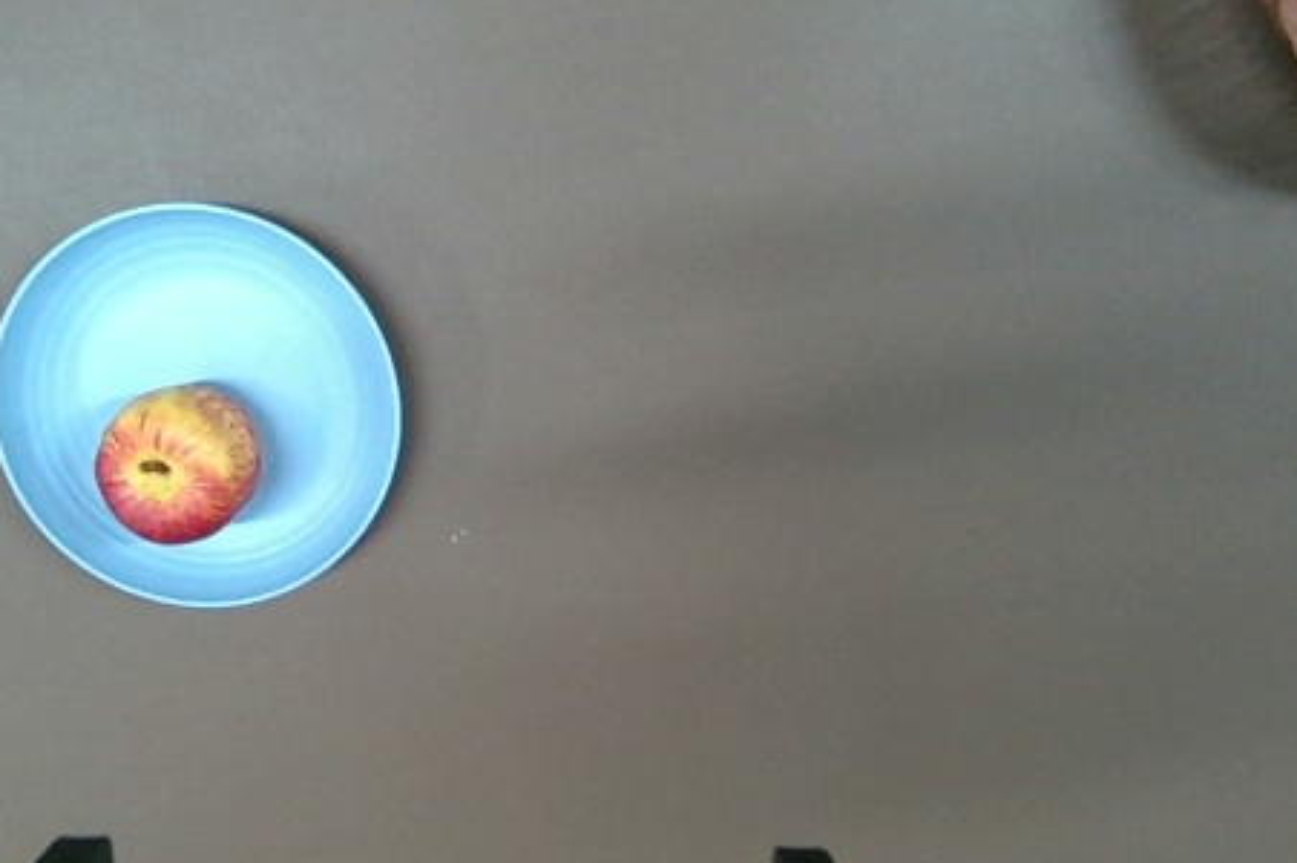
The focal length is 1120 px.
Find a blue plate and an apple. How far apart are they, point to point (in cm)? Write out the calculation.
Blue plate: at (165, 291), depth ≈ 54.6 cm
Apple: at (176, 455), depth ≈ 50.7 cm
Difference in the image plane ≈ 8.4 cm
Depth difference = 54.6 - 50.7 = 3.9 cm
Total distance = √(difference in the image plane² + depth difference²) = √(8.4² + 3.9²) = 9.3 cm
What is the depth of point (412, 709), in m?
0.61
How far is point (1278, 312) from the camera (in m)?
0.56
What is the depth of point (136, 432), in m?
0.51
